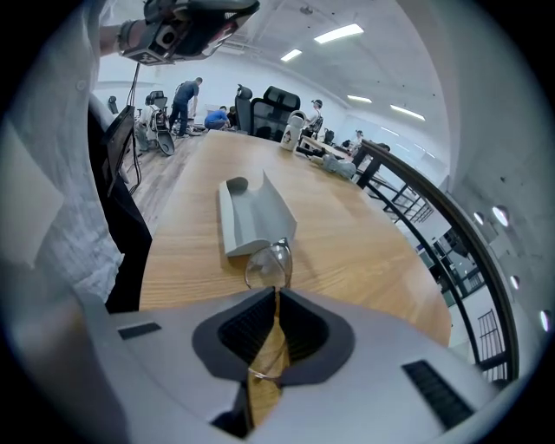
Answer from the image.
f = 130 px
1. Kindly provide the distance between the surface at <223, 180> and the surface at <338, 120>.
The distance is about 283.8 inches.
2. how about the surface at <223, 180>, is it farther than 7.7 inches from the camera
yes
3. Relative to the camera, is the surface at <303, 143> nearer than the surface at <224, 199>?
no
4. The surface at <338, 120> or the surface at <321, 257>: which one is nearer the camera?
Pretty sure it's the surface at <321, 257>.
